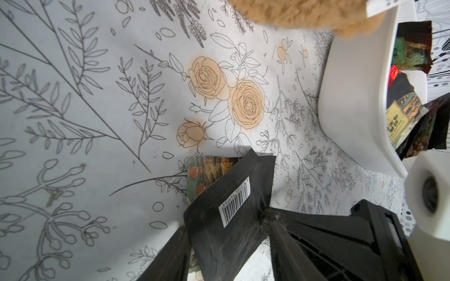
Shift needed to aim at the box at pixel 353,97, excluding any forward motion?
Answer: Right: 0.123 m; up: 0.054 m.
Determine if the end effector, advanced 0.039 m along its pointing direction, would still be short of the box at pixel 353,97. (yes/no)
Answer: Yes.
